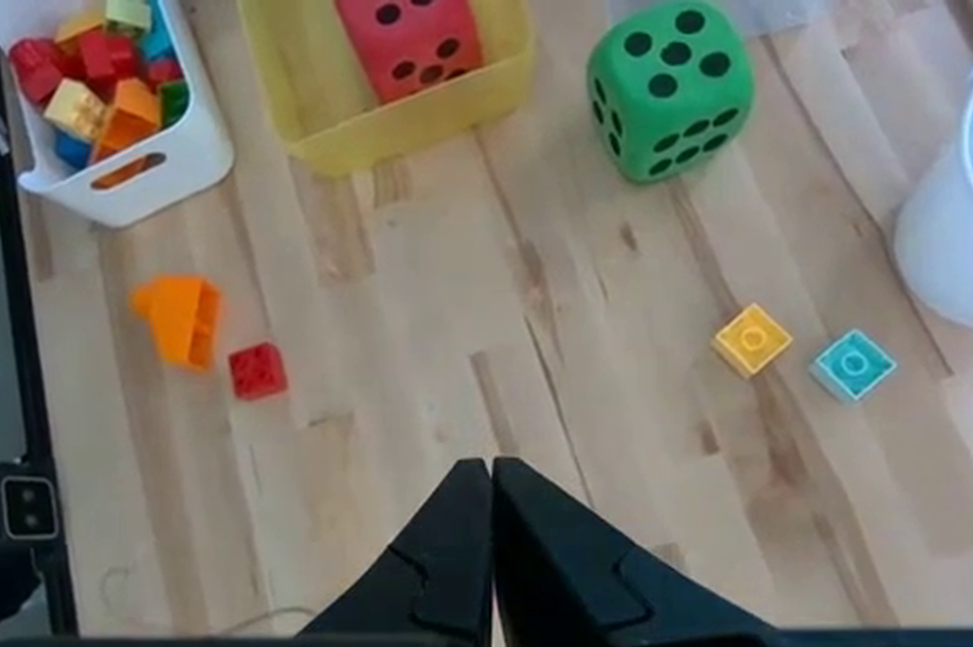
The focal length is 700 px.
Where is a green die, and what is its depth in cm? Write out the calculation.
Pixel: (673, 81)
Opposite edges: (595, 117), (748, 59)
Span in the image = √((748 - 595)² + (117 - 59)²) = 164 px
Actual span ≈ 9.6 cm
Depth = focal length · actual span / span in the image = 700 · 9.6 / 164 = 41.0 cm
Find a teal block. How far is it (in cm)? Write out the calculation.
Pixel: (852, 365)
Opposite edges: (829, 391), (876, 344)
Span in the image = √((876 - 829)² + (391 - 344)²) = 66 px
Actual span ≈ 3.9 cm
Depth = focal length · actual span / span in the image = 700 · 3.9 / 66 = 41.4 cm
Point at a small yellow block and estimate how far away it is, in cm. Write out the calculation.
Pixel: (752, 339)
Opposite edges: (729, 363), (773, 319)
Span in the image = √((773 - 729)² + (363 - 319)²) = 62 px
Actual span ≈ 3.9 cm
Depth = focal length · actual span / span in the image = 700 · 3.9 / 62 = 44.0 cm
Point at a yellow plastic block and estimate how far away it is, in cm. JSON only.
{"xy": [77, 107], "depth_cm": 50.3}
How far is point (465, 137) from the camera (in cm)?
51.1
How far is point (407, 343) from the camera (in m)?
0.483
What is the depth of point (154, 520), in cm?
48.9
